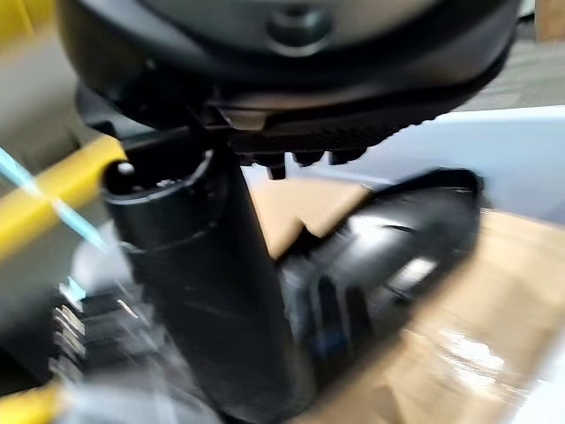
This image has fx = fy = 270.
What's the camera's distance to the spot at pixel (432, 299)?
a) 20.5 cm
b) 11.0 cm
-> a
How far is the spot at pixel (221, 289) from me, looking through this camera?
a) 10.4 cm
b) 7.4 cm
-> b
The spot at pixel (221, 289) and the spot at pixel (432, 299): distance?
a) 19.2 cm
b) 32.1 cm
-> a
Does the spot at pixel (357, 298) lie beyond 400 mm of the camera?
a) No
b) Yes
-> a
